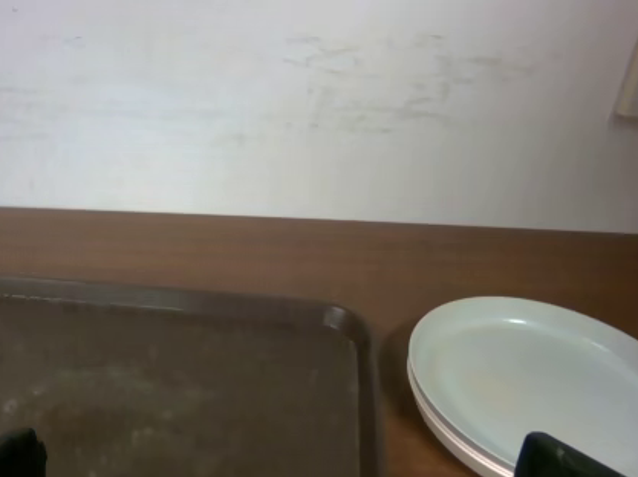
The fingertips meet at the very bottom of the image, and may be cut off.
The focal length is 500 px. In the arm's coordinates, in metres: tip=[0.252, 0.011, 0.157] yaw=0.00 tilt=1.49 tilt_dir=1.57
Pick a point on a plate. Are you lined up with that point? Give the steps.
Plate: at (524, 367)
Going straight down, the gripper lands: below the image
Offset right in the image ≈ 0.183 m
Offset up in the image ≈ 0.220 m
Image right, in the arm's axes = (cos(yaw), sin(yaw)) = (cos(0.00), sin(0.00)) = (1.000, 0.000)
Image up, in the arm's axes = (-sin(yaw), cos(yaw)) = (0.000, 1.000)
Move = offset right * image right + offset up * image up = 0.183 * (1.000, 0.000) + 0.220 * (0.000, 1.000) = (0.183, 0.220) m
New position = tip + move = (0.252, 0.011) + (0.183, 0.220) = (0.435, 0.231) m
Length of the move = sqrt(0.183^2 + 0.220^2) = 0.286 m
Lined up (within 0.02 m)? 0.286 >= 0.02, so no
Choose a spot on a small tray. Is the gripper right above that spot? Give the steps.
Small tray: at (195, 395)
Going straight down, the gripper lands: below the image
Offset right in the image ≈ -0.056 m
Offset up in the image ≈ 0.194 m
Image right, in the arm's axes = (cos(yaw), sin(yaw)) = (cos(0.00), sin(0.00)) = (1.000, 0.000)
Image up, in the arm's axes = (-sin(yaw), cos(yaw)) = (0.000, 1.000)
Move = offset right * image right + offset up * image up = -0.056 * (1.000, 0.000) + 0.194 * (0.000, 1.000) = (-0.056, 0.194) m
New position = tip + move = (0.252, 0.011) + (-0.056, 0.194) = (0.196, 0.205) m
Length of the move = sqrt((-0.056)^2 + 0.194^2) = 0.202 m
Lined up (within 0.02 m)? 0.202 >= 0.02, so no
